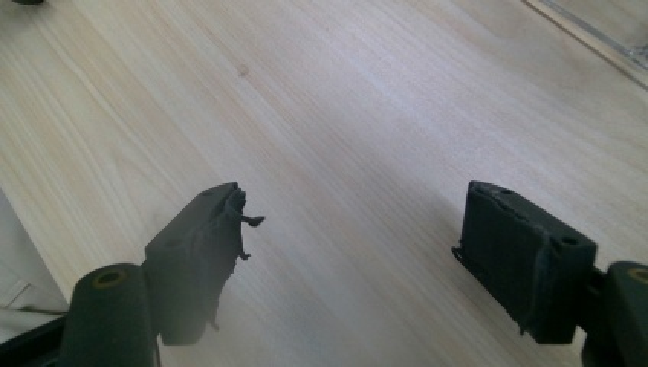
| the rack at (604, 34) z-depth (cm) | 11.9 |
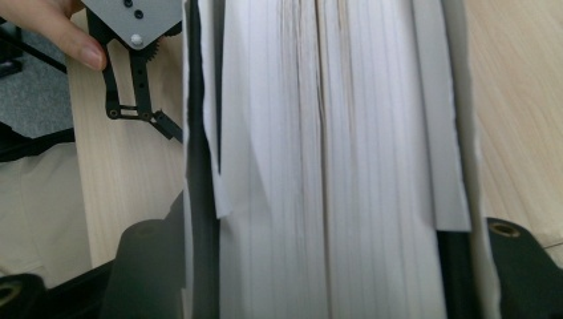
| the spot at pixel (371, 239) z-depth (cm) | 6.1 |
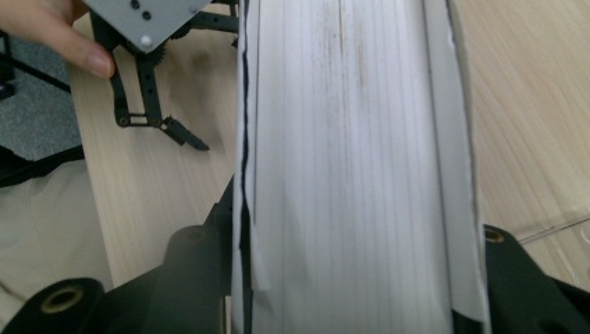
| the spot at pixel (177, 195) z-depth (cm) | 26.5 |
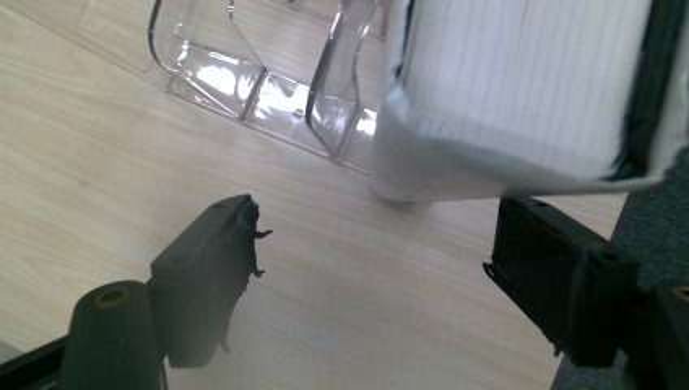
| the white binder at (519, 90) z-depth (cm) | 5.5 |
